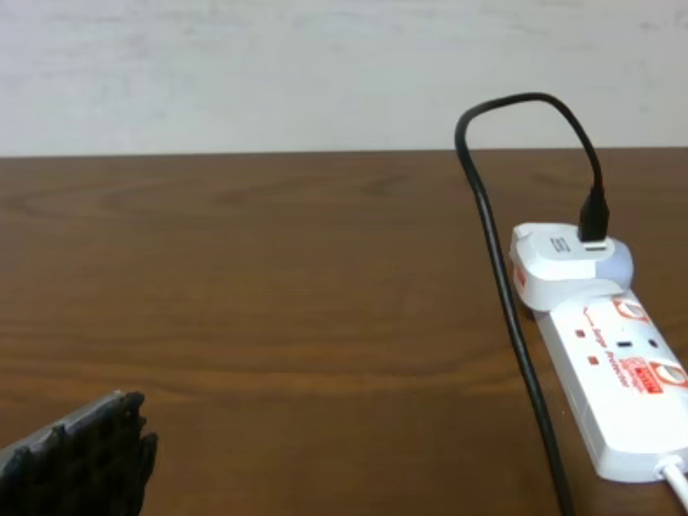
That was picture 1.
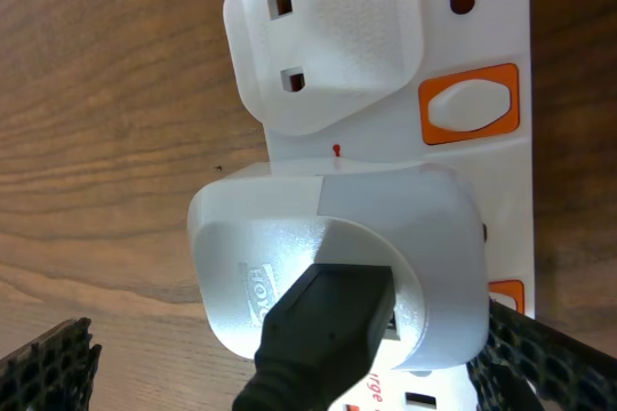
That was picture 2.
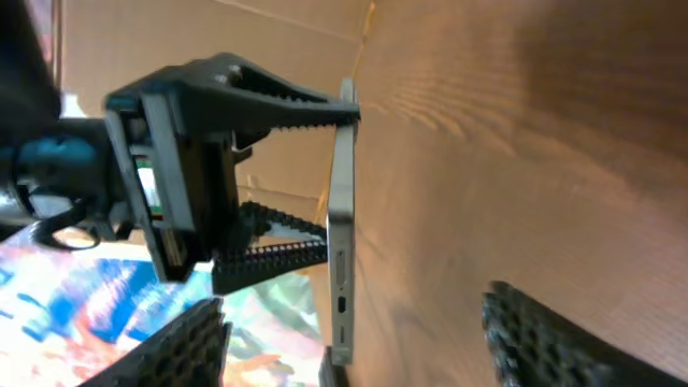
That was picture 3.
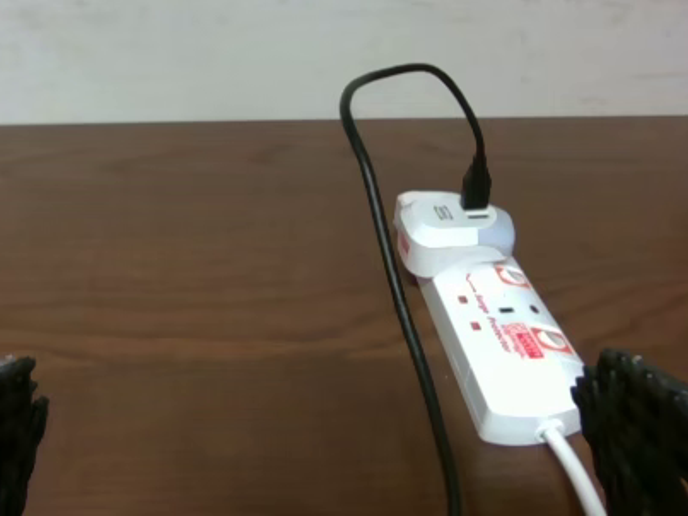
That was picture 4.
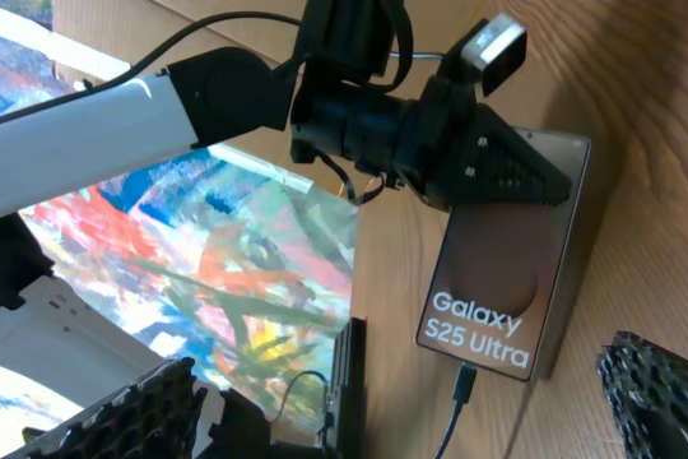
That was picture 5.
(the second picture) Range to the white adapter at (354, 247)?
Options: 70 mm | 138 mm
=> 70 mm
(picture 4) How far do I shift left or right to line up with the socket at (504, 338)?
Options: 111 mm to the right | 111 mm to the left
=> 111 mm to the right
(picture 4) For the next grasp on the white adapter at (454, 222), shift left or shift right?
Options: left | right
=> right
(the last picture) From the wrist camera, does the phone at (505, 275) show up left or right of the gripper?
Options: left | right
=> right
